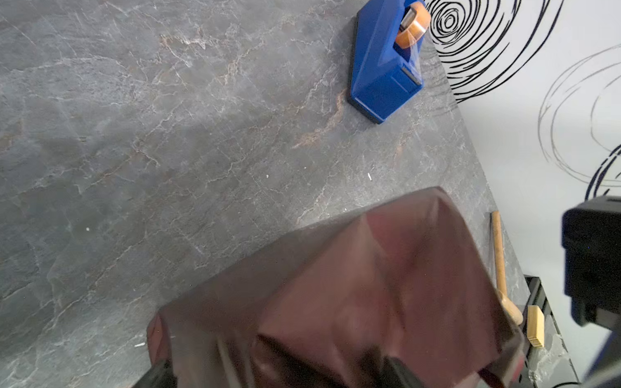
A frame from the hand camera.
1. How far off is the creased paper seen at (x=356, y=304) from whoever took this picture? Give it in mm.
approximately 98 mm
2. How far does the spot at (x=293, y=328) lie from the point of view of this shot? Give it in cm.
approximately 8.2 cm
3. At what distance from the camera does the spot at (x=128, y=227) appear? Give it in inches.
approximately 6.4 in
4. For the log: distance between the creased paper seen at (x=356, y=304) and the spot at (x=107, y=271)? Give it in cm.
approximately 14.8 cm
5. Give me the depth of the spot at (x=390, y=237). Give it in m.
approximately 0.121 m
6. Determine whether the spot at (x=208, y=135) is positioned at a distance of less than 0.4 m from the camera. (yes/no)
yes
